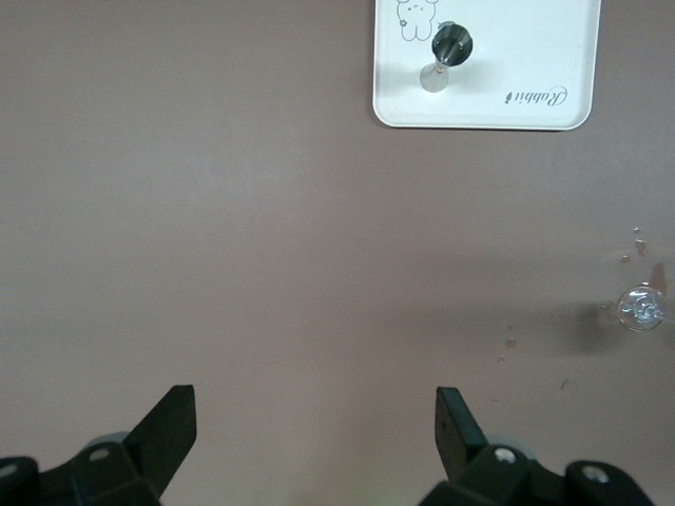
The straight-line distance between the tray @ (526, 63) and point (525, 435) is 562 millimeters.
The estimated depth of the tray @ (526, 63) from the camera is 574 millimeters.
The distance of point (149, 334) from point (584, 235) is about 681 millimeters.
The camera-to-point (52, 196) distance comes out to 615 millimeters.
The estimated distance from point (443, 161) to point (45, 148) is 592 millimeters.
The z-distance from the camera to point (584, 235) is 603 millimeters.
